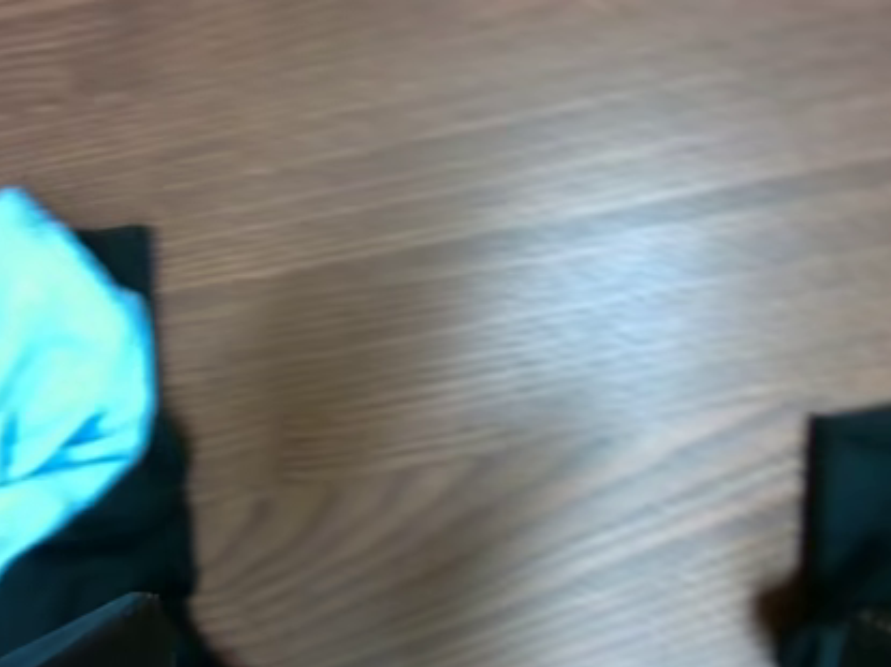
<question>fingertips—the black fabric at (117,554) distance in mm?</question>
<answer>approximately 232 millimeters</answer>
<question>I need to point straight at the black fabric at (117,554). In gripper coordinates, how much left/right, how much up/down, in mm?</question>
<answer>left 151 millimeters, down 104 millimeters</answer>
